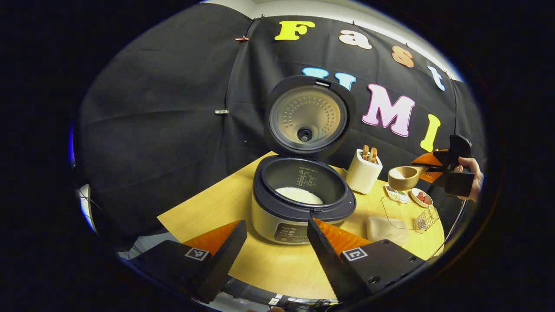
* **range to the surface at (174, 151) (cm):** 62
* **the surface at (376, 210) / the surface at (174, 151) distance (cm):** 104
* **Euclidean the surface at (284, 102)–the surface at (226, 183) (cm):** 38
* **depth margin the surface at (226, 183) over the surface at (267, 259) (cm):** 26
* **the surface at (284, 102) range from camera (cm):** 32
* **the surface at (376, 210) z-depth (cm):** 42
* **range the surface at (321, 95) to the surface at (304, 224) (cm):** 32
* **the surface at (304, 224) distance from lens (cm):** 21
